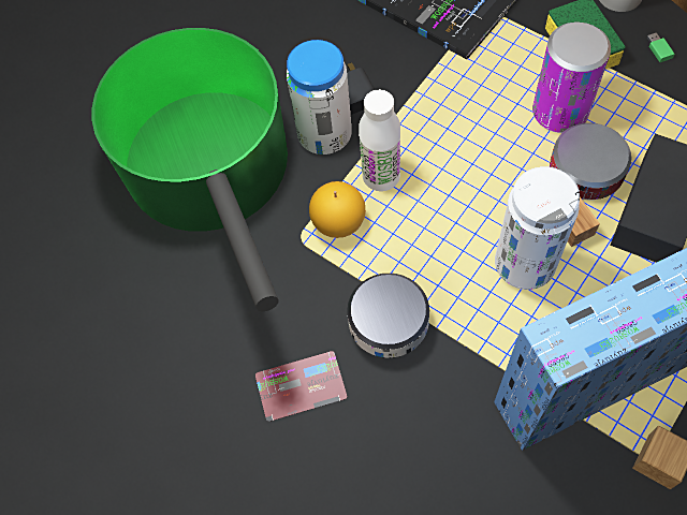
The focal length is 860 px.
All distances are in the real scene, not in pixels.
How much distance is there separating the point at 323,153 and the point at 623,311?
437mm

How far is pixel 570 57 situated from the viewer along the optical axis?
89.6 cm

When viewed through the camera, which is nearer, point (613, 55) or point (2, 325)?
point (2, 325)

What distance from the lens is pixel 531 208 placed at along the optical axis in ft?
2.58

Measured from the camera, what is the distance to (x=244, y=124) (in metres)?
1.03

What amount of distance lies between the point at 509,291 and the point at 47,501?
0.52m

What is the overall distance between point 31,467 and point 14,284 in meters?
0.21

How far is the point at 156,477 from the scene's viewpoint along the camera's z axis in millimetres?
854

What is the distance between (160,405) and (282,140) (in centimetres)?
31.9

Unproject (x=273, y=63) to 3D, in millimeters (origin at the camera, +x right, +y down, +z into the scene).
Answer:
(-88, -243, 1071)

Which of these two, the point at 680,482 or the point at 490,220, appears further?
the point at 490,220

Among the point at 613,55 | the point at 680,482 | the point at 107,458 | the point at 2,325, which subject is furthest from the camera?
the point at 613,55

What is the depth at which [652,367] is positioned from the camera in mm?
774

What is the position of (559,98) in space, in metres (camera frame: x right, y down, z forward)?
(0.238, -0.175, 0.940)

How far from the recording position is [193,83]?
40.71 inches

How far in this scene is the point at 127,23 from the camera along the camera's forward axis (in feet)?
3.65

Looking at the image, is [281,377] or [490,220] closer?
[281,377]

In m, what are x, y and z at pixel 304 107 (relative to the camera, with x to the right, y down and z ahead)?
(-0.042, -0.162, 0.925)

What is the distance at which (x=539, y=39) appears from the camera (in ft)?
3.48

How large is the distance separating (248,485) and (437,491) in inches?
7.31

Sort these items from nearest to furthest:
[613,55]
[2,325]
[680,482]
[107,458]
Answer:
[680,482] < [107,458] < [2,325] < [613,55]

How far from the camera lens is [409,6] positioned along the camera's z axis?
108.1 centimetres

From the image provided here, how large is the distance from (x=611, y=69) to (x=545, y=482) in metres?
0.51
